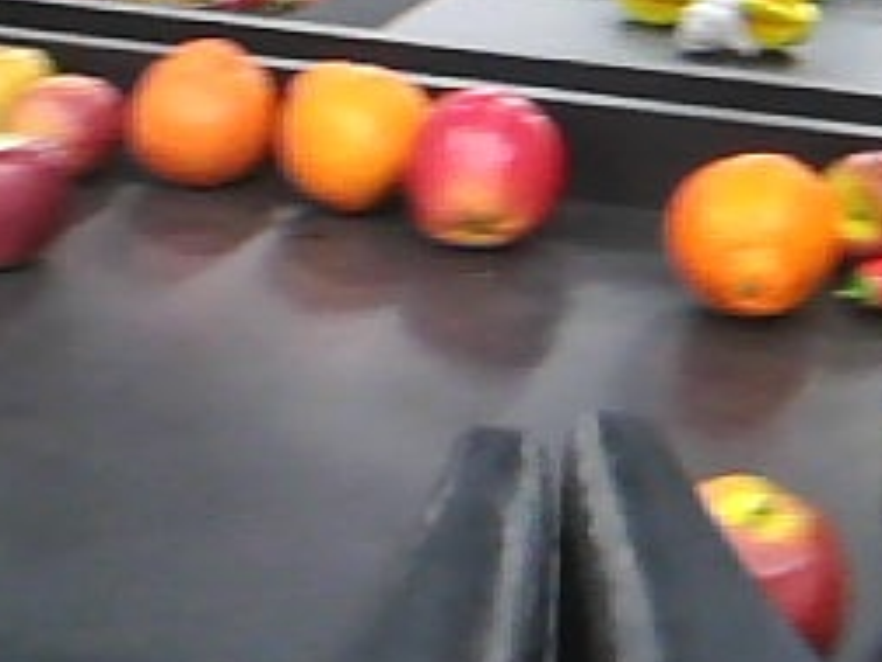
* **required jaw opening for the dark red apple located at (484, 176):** 0.093 meters.
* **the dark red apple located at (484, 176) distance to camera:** 1.017 meters.
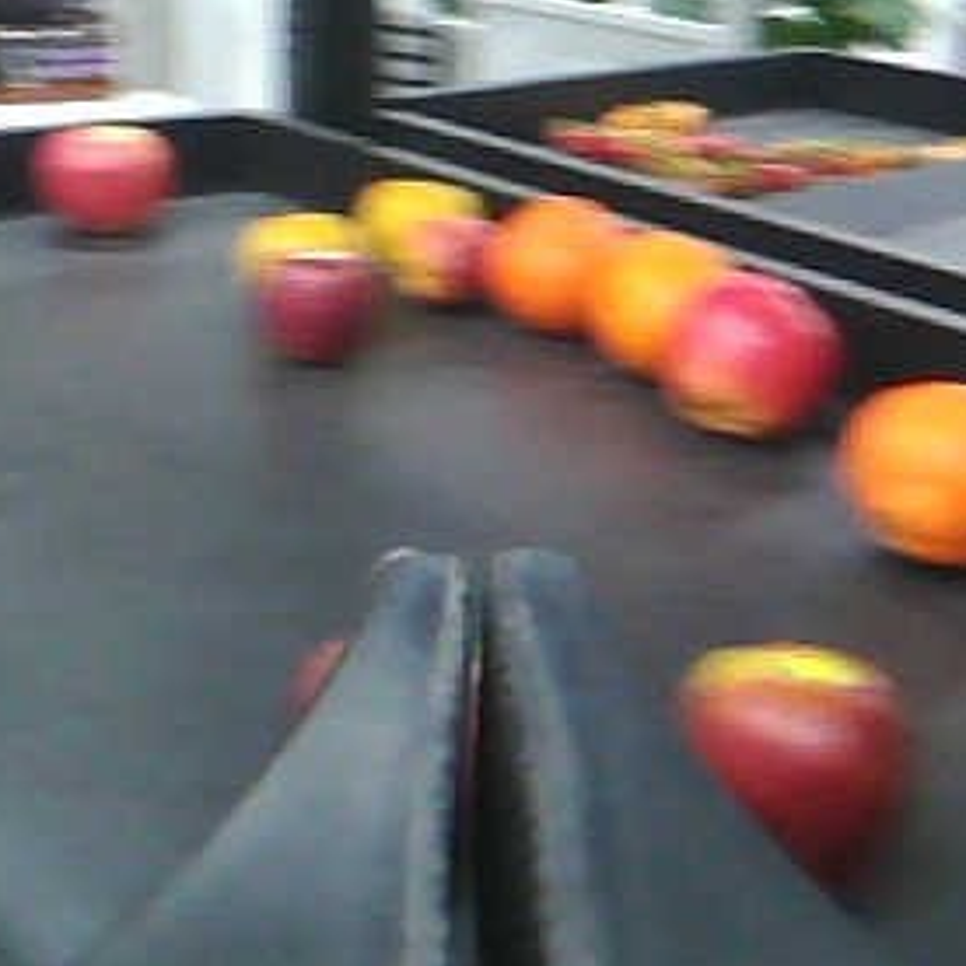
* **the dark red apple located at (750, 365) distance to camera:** 0.968 meters.
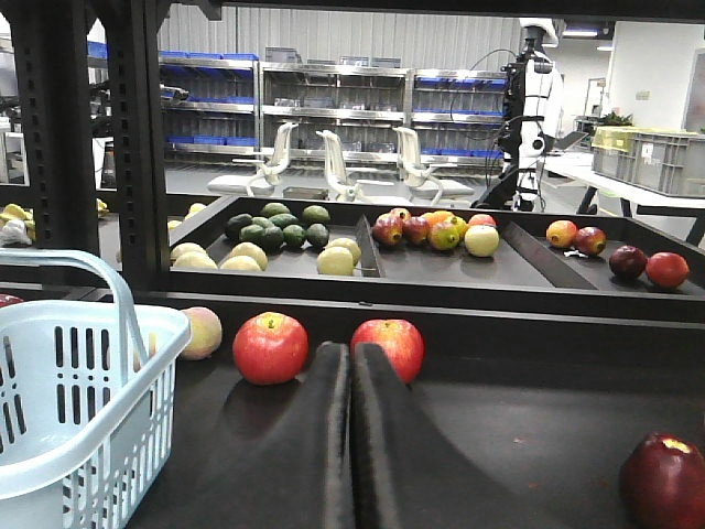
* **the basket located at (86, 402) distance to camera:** 0.579 meters.
